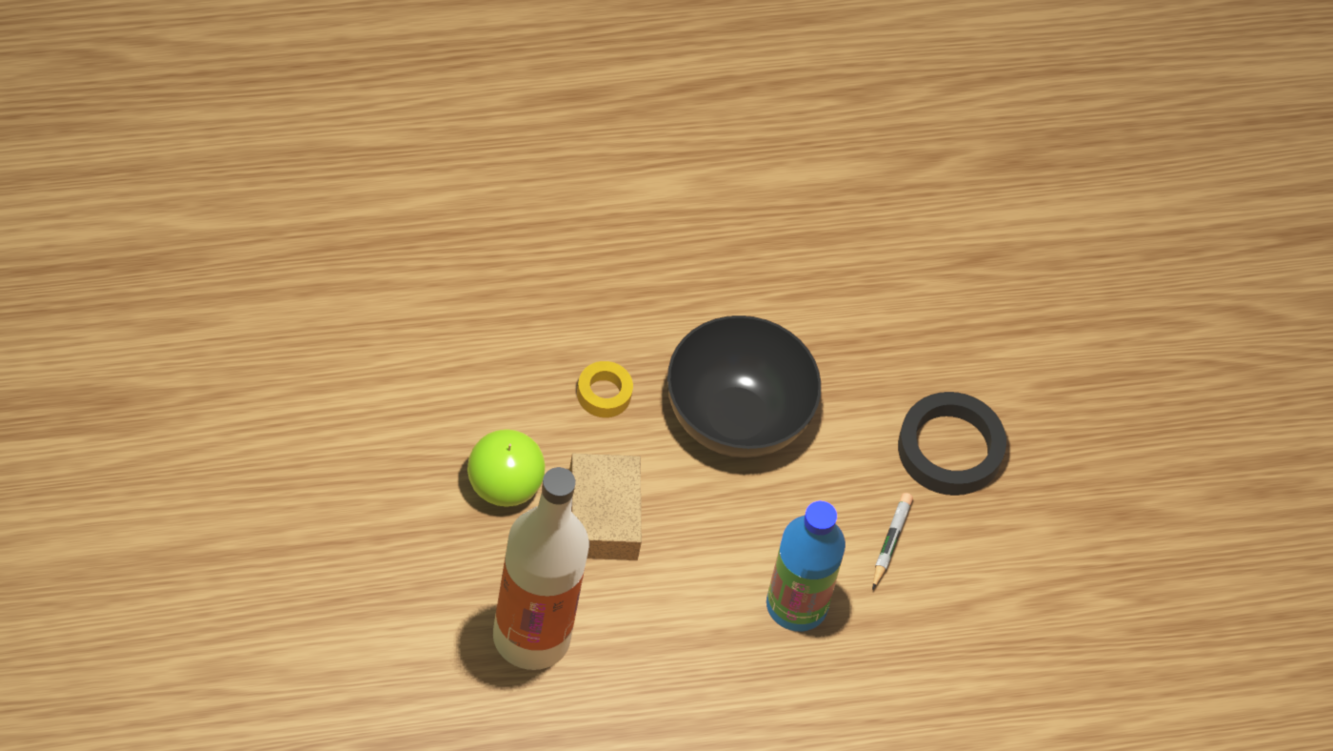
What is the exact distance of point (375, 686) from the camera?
4762 millimetres

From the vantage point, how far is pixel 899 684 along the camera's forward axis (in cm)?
482.4

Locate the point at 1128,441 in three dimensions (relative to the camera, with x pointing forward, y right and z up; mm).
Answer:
(4994, 465, -67)

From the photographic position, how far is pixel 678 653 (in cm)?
481.6

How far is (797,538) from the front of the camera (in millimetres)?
4729

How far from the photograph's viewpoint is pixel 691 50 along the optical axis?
518.3 cm

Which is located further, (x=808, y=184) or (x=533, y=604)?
(x=808, y=184)

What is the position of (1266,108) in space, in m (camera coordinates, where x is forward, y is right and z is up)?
(5.224, 0.632, 0.281)

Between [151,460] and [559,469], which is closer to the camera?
[559,469]

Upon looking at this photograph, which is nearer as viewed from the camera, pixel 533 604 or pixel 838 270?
pixel 533 604

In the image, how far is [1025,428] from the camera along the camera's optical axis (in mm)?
4989

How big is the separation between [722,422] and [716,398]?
0.028m

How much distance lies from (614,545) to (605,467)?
0.083 metres

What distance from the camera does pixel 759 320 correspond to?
494.3 centimetres

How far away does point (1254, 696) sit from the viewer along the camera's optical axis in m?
4.859

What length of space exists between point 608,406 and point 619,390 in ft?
0.121

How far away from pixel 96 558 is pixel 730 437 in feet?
2.104
